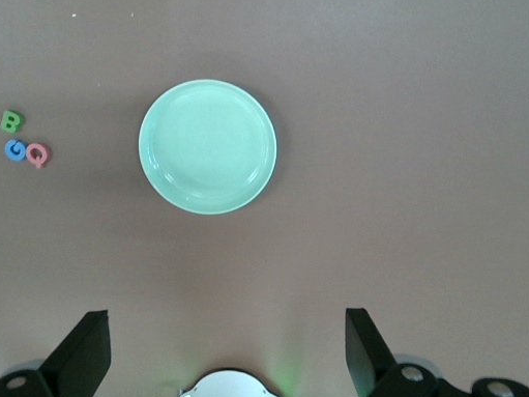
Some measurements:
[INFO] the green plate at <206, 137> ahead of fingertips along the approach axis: 0.441 m
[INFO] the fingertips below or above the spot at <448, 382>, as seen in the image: above
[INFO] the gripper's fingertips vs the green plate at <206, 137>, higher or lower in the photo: lower
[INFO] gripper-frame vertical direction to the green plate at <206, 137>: up
